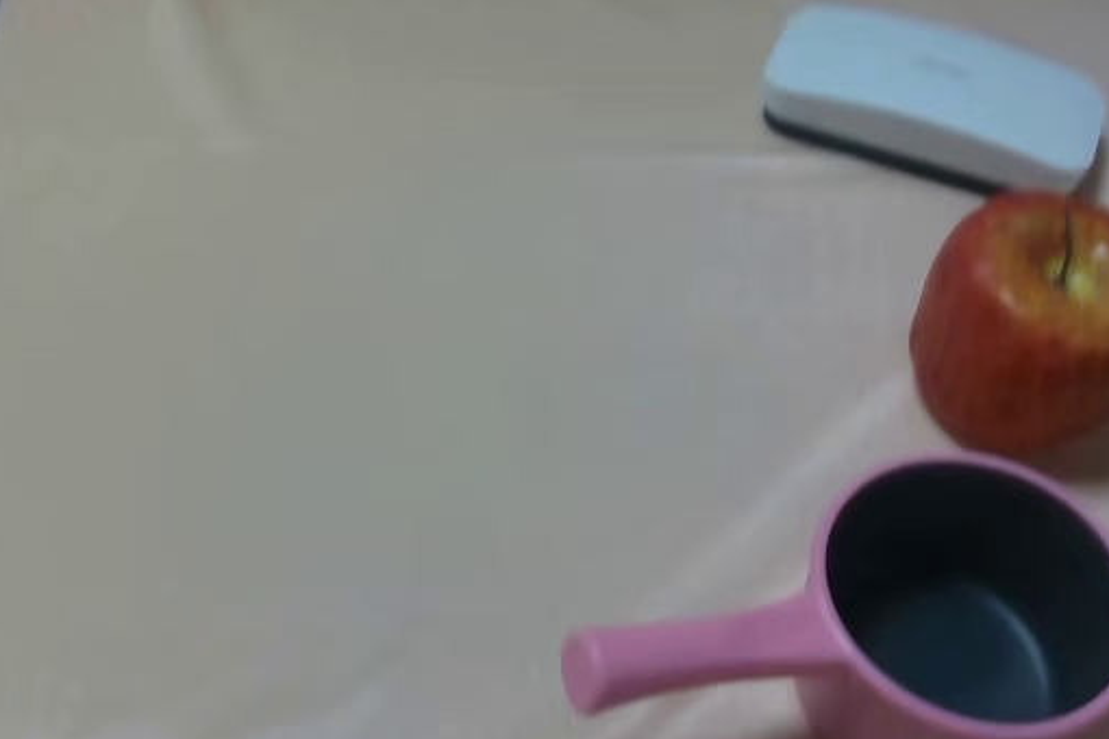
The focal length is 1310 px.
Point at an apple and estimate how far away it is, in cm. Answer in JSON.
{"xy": [1027, 322], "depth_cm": 39.6}
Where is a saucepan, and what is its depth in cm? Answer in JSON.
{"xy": [973, 633], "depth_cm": 39.6}
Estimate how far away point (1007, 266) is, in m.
0.406
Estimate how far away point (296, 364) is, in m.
0.463
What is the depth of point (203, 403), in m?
0.453
